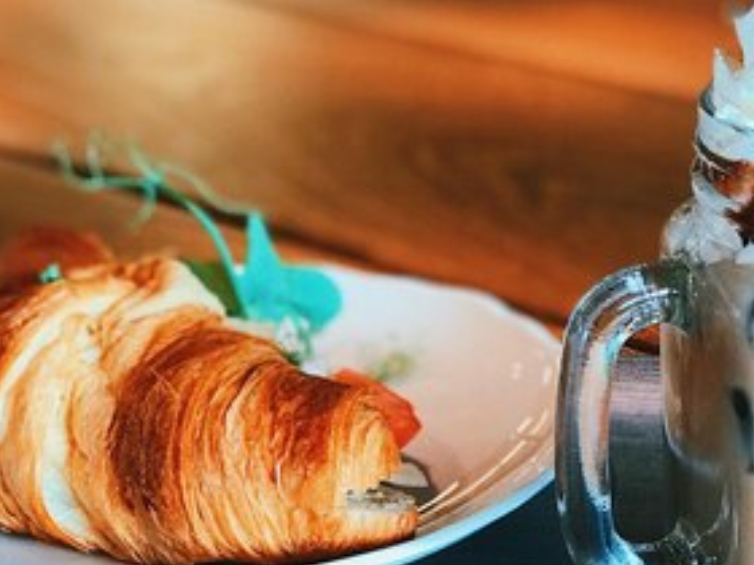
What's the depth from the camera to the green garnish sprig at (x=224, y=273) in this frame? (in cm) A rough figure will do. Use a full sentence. The z-distance from the camera to the green garnish sprig at (x=224, y=273) is 99 centimetres.
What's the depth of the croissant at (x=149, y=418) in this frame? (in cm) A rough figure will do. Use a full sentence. The z-distance from the camera to the croissant at (x=149, y=418) is 86 centimetres.
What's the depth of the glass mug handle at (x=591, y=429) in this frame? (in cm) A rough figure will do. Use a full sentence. The z-distance from the camera to the glass mug handle at (x=591, y=429) is 83 centimetres.
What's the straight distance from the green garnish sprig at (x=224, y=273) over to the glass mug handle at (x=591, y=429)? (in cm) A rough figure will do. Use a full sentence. The direct distance between the green garnish sprig at (x=224, y=273) and the glass mug handle at (x=591, y=429) works out to 18 centimetres.
